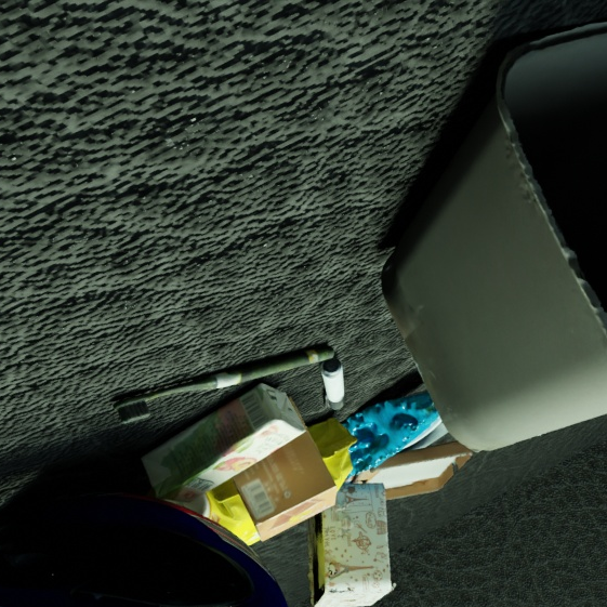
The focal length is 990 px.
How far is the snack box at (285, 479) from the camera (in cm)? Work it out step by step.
Edges: (245, 507), (325, 465)
Real size: about 8.0 cm
Size in pixels = sqrt((325 - 245)^2 + (507 - 465)^2) = 90 px
Depth = focal length * real size / size in pixels = 990 * 8.0 / 90 = 88.0 cm
